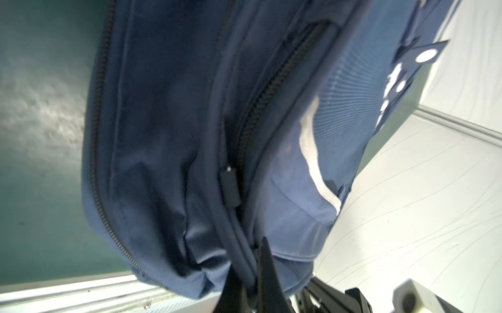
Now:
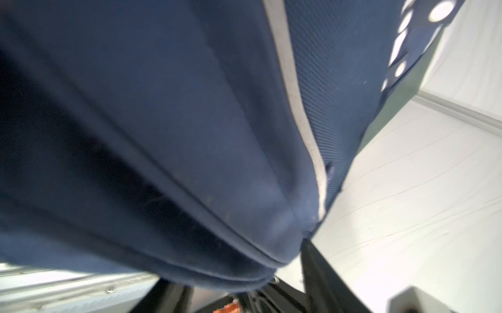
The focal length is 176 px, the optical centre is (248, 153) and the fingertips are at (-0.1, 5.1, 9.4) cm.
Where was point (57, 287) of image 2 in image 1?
[108, 303]
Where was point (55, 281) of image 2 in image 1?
[107, 298]
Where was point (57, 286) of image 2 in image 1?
[108, 302]
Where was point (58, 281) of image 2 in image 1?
[110, 298]
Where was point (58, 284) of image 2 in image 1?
[110, 301]
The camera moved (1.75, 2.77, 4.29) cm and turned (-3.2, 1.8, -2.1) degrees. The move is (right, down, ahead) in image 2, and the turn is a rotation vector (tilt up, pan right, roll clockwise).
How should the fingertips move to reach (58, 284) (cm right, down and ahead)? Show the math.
Match in image 1: (110, 301)
Lens distortion: small
Corrected for the turn = (110, 301) rotated by (3.2, -1.8, 2.1) degrees = (102, 283)
Disparity in x = 102 - 58 = 44 px
Pixels from centre = 102 - 248 = -146 px
Depth = (focal length × move right - pixels from centre × move ahead) / disparity = (176 × 1.75 - (-146) × 4.29) / 44 = (308 - (-626.34)) / 44 = 934.34 / 44 = 21.2 cm
Right of the camera ≈ -22.9 cm
Down from the camera ≈ 14.9 cm
Offset = (right, down, depth) - fingertips = (-22.9, 14.9, 21.2) - (-0.1, 5.1, 9.4) = (-22.8, 9.8, 11.8) cm
Between the fingers? no
